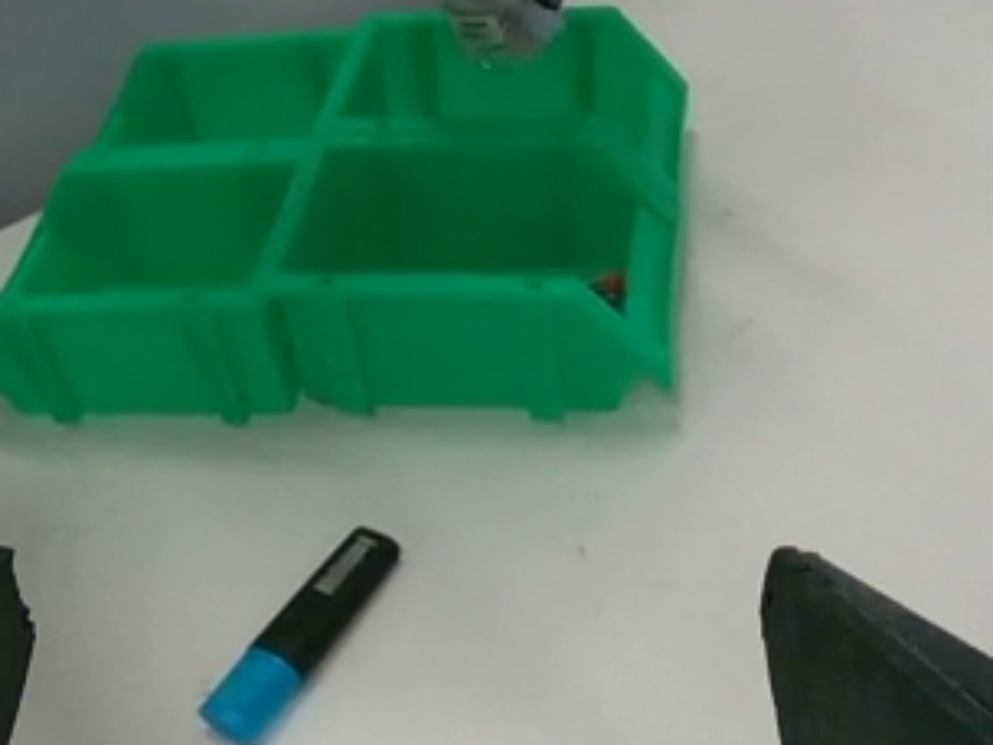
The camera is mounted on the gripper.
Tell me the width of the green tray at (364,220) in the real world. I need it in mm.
328
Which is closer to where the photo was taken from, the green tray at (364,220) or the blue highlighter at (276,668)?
blue highlighter
